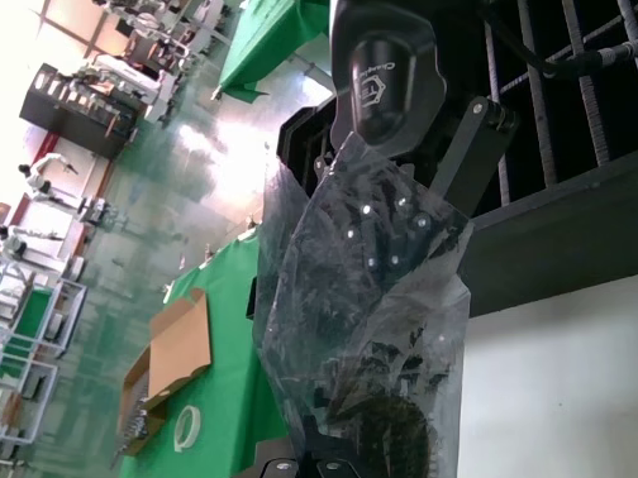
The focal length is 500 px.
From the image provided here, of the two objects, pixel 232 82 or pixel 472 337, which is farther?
pixel 232 82

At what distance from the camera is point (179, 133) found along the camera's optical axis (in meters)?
5.482

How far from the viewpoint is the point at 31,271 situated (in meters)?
6.397

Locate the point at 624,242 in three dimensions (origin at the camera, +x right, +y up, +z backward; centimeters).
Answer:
(24.2, -0.3, -41.0)

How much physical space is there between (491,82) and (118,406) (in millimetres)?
4094

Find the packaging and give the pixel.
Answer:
(369, 316)

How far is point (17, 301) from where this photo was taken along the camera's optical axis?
5.975 meters

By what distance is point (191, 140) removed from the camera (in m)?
4.932

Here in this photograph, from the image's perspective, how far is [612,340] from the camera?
17.44 inches

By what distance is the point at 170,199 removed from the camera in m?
4.799

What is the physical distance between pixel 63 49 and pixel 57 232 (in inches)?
101.77

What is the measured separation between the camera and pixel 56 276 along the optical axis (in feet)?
21.428

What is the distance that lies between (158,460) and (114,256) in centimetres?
523.5

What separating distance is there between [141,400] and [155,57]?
5742 mm

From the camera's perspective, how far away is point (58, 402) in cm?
535.2

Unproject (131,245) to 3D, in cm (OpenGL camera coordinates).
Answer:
(-207.9, -7.9, -535.8)

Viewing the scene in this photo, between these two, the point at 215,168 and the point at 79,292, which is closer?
the point at 215,168

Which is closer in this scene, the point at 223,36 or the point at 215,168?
the point at 215,168
